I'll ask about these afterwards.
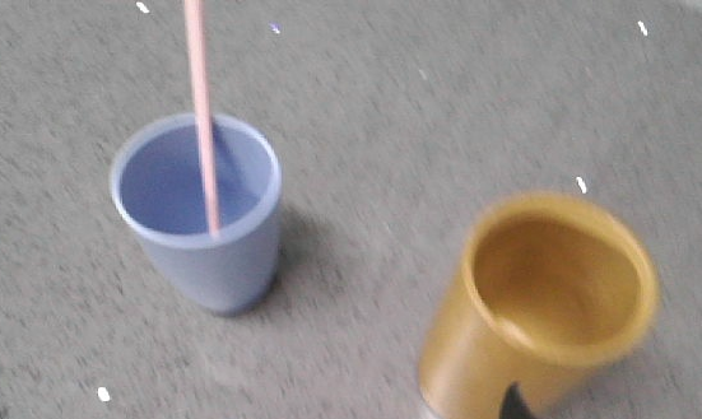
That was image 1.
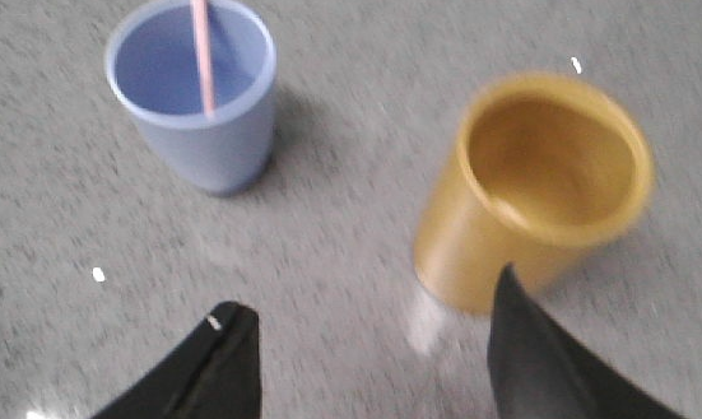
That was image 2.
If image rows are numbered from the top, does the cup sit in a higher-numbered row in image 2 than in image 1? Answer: No
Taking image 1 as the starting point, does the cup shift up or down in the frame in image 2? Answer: Up
